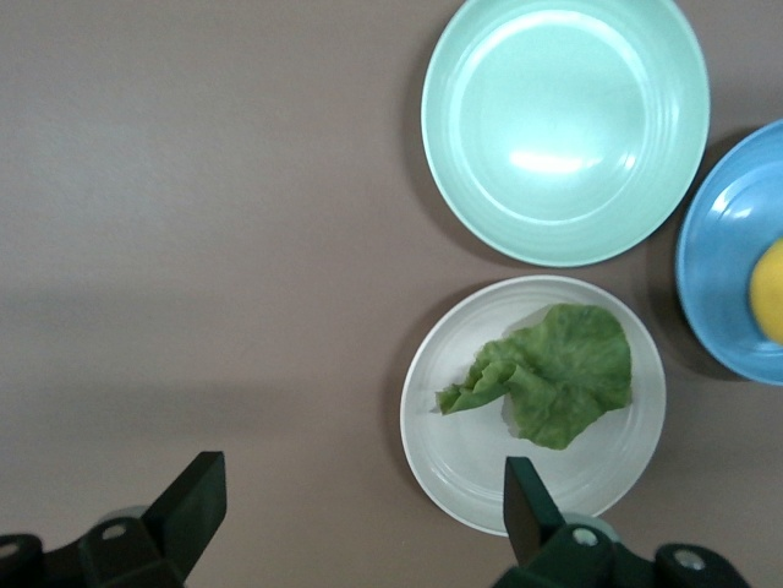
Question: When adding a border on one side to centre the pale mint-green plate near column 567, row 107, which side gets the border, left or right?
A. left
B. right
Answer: B

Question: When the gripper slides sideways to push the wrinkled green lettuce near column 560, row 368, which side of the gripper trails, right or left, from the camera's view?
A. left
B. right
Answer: A

